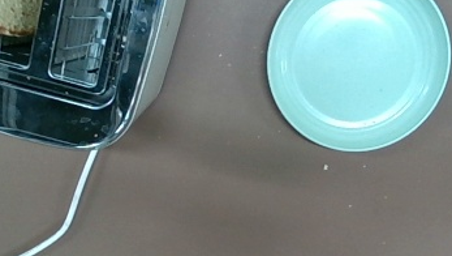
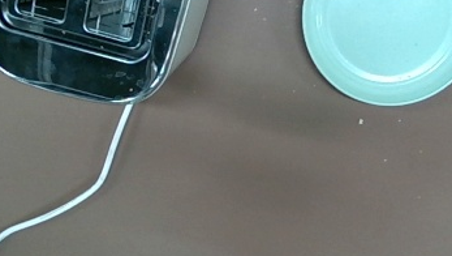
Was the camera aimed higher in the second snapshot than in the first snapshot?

no

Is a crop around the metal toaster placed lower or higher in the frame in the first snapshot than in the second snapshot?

lower

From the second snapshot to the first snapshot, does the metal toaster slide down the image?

yes

